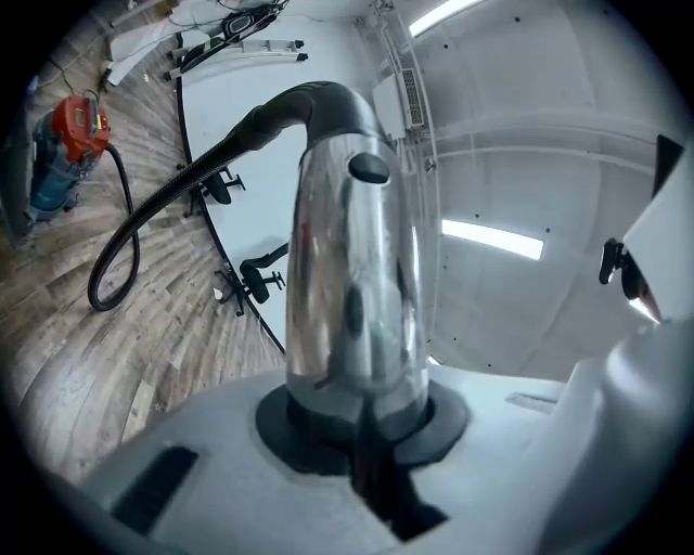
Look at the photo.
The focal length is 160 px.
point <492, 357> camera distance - 2.8m
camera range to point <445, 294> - 3.7m
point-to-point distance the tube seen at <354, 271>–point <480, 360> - 5.0m
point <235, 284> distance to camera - 1.6m
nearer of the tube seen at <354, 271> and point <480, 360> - the tube seen at <354, 271>
